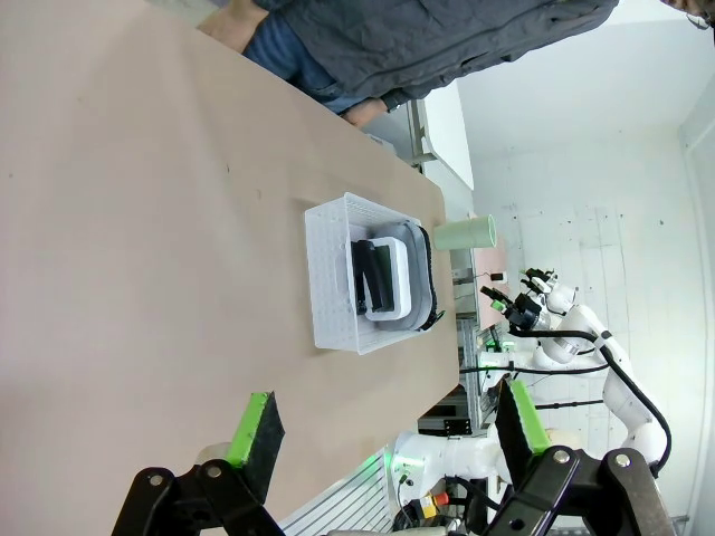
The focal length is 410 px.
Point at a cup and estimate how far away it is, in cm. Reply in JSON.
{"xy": [475, 231], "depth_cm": 100.2}
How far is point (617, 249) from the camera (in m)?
2.809
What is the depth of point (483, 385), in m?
2.011
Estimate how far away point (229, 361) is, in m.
0.412
